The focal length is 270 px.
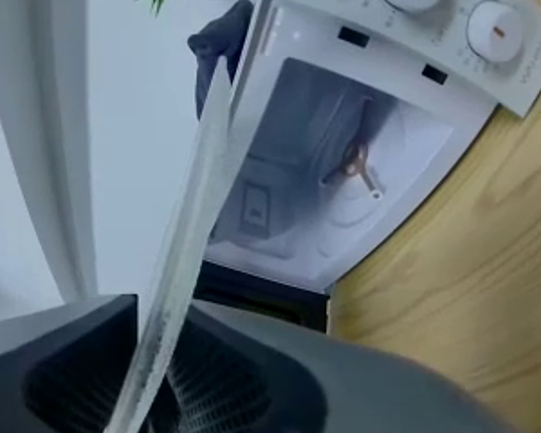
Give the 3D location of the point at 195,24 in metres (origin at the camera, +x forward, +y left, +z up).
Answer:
(0.427, 0.116, 0.361)

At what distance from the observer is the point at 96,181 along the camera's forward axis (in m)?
0.749

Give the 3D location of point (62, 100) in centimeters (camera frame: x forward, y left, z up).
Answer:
(51.5, 51.8, 29.7)

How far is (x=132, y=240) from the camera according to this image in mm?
988

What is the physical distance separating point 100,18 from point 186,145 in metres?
0.363

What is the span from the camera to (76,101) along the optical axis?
20.96 inches

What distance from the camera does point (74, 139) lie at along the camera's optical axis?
2.032ft

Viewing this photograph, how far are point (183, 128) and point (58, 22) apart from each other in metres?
0.395

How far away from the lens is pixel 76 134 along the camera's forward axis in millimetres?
608

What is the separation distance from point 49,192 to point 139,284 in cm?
81.5

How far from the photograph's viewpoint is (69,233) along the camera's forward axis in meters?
0.770

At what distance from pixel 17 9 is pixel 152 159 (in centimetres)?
49.8

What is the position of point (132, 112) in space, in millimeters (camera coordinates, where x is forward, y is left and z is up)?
(569, 322, 252)

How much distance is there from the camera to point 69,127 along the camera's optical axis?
579 mm

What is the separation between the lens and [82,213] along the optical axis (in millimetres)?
818

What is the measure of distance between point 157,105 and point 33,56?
12.34 inches

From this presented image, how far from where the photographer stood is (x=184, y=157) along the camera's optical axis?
67.4 cm
